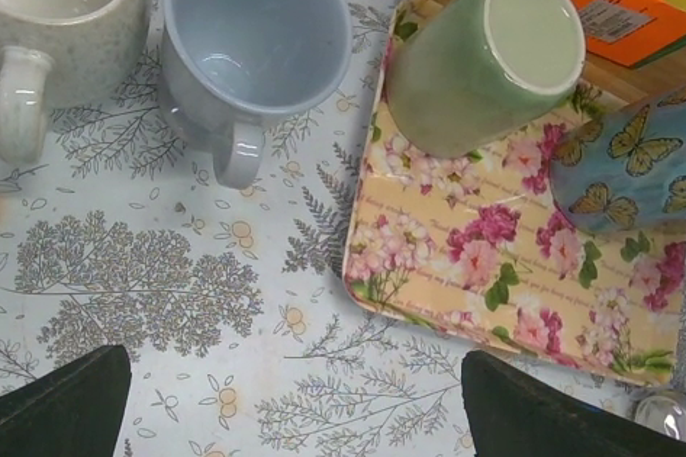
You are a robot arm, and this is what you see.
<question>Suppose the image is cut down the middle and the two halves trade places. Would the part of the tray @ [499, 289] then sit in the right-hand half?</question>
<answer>No.</answer>
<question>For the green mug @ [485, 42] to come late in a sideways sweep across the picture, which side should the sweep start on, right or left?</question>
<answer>Left.</answer>
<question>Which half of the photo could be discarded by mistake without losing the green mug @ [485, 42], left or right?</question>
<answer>Left.</answer>
